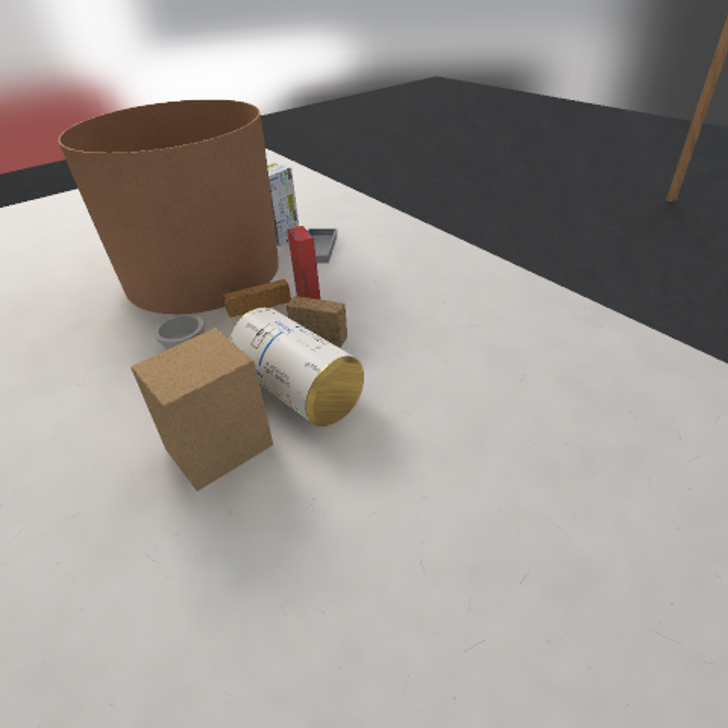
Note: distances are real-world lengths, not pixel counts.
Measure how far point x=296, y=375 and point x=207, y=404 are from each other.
3.2 in.

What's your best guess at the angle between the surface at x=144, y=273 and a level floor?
87°.

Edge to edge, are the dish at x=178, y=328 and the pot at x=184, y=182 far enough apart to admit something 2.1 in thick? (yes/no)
No.

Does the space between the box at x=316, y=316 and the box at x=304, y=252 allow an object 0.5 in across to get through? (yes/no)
Yes.

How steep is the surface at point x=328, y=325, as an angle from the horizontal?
90°.

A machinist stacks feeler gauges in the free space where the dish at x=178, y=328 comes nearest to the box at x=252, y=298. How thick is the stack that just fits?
1.4 in.

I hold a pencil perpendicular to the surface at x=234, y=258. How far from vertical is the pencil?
87°.

